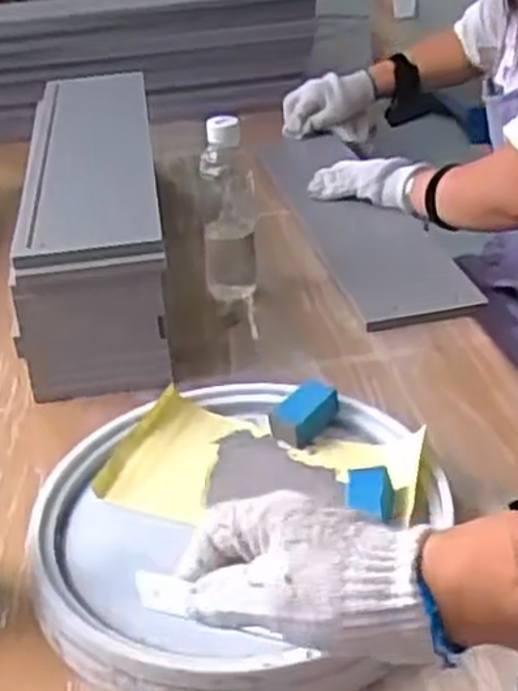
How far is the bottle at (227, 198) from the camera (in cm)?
96.6
